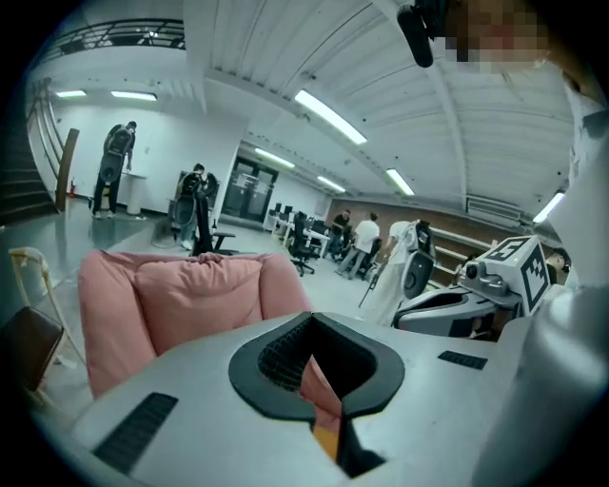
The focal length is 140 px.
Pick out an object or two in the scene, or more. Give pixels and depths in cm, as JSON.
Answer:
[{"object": "pink armchair", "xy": [181, 305], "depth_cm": 24.6}]

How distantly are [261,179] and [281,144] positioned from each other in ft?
4.139

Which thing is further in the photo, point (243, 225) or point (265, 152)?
point (243, 225)

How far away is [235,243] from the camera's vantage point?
291.8cm

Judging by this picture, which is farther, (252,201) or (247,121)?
(252,201)

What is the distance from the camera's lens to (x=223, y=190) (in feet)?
8.973

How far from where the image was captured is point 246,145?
3360 millimetres

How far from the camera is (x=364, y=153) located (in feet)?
9.004

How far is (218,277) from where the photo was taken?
0.339 meters

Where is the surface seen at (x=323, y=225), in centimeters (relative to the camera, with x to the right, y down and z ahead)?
(39.8, -45.0, 394.5)

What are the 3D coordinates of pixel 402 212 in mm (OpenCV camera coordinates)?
(2918, -926, 3998)

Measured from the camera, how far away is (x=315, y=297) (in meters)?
2.032

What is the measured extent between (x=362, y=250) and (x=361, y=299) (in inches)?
43.93

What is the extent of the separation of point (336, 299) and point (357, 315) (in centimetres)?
41.3

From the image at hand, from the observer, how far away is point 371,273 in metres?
3.317

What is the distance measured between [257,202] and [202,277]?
4415 mm

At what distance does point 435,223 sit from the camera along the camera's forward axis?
3193 millimetres

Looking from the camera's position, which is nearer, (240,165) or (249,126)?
(249,126)
